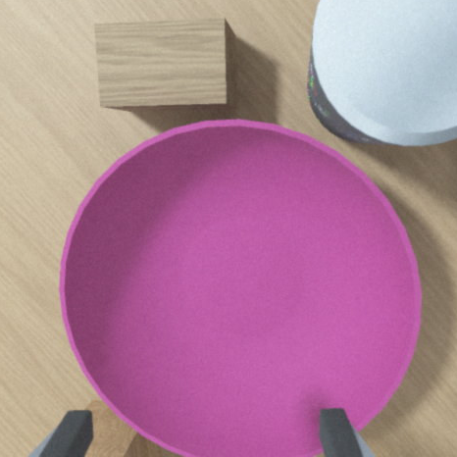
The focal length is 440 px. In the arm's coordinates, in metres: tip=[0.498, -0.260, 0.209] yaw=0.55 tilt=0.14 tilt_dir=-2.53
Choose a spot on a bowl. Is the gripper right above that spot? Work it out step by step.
Bowl: pixel (238, 290)
Spot straight below the gripper: (251, 287)
Error right in the picture ≈ -0.008 m
Error up in the picture ≈ -0.003 m
Picture right, in the arm's axes = (cos(yaw), sin(yaw)) = (cos(0.55), sin(0.55)) = (0.853, 0.523)
Picture up, in the arm's axes = (-sin(yaw), cos(yaw)) = (-0.523, 0.853)
Move = error right × picture right + error up × picture up = -0.008 × (0.853, 0.523) + (-0.003) × (-0.523, 0.853) = (-0.005, -0.007) m
Target = tip + move = (0.498, -0.260) + (-0.005, -0.007) = (0.493, -0.267) m
Distance to move = √((-0.005)² + (-0.007)²) = 0.009 m
Lined up (within 0.02 m)? 0.009 < 0.02, so yes
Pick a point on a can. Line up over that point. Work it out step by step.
Can: pixel (419, 59)
Spot straight below the gripper: (251, 287)
Error right in the picture ≈ 0.062 m
Error up in the picture ≈ 0.113 m
Picture right, in the arm's axes = (cos(yaw), sin(yaw)) = (cos(0.55), sin(0.55)) = (0.853, 0.523)
Picture up, in the arm's axes = (-sin(yaw), cos(yaw)) = (-0.523, 0.853)
Move = error right × picture right + error up × picture up = 0.062 × (0.853, 0.523) + 0.113 × (-0.523, 0.853) = (-0.006, 0.129) m
Target = tip + move = (0.498, -0.260) + (-0.006, 0.129) = (0.492, -0.131) m
Distance to move = √((-0.006)² + 0.129²) = 0.129 m
Lined up before the move (within 0.02 m)? 0.129 ≥ 0.02, so no
